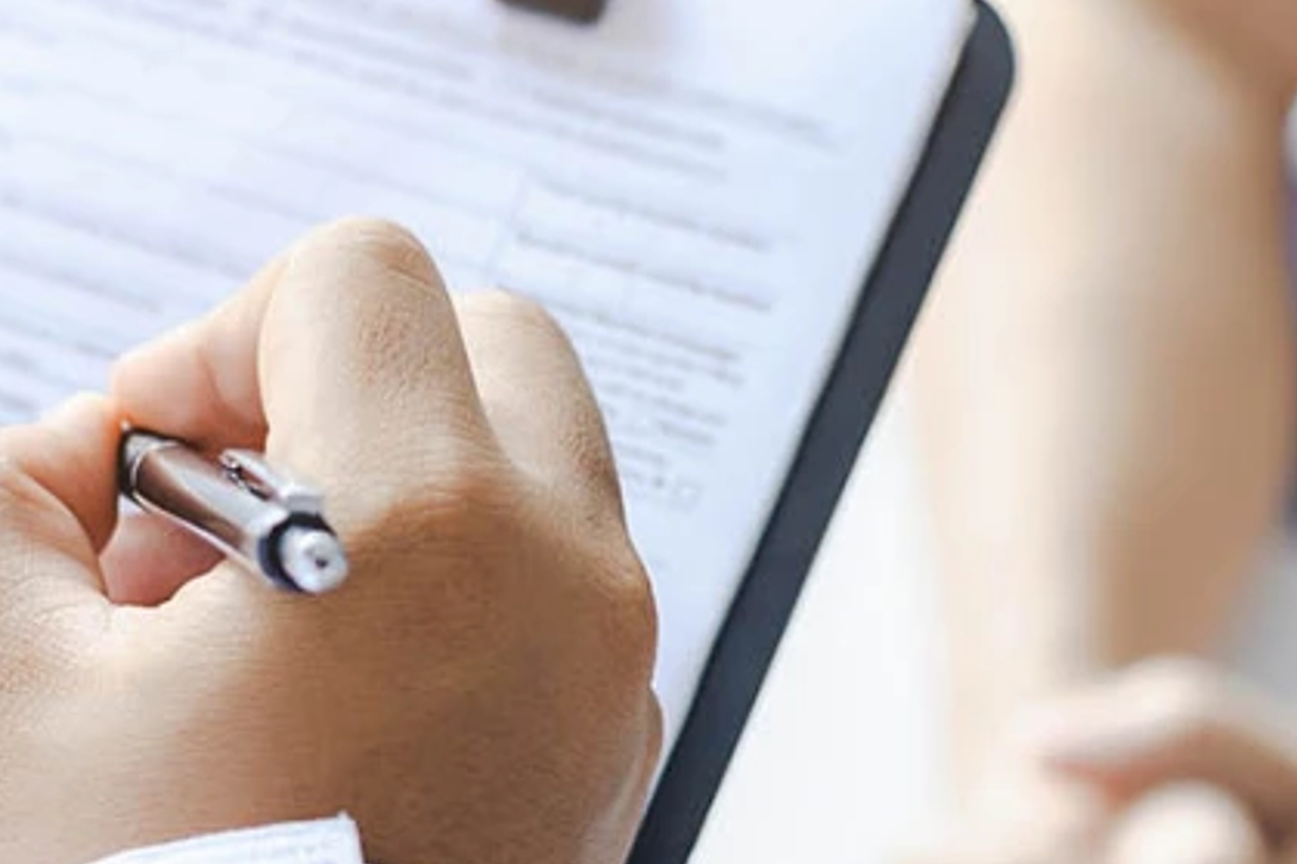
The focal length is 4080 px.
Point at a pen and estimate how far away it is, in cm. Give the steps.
Pixel: (236, 509)
Opposite edges: (128, 447), (345, 568)
Apparent span = sqrt((345 - 128)^2 + (568 - 447)^2) = 248 px
Actual span ≈ 3.2 cm
Distance from the camera = focal length * actual span / apparent span = 4080 * 3.2 / 248 = 52.6 cm
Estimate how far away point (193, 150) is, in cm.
61.2
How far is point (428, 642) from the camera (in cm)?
52.1
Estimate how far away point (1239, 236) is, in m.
0.814
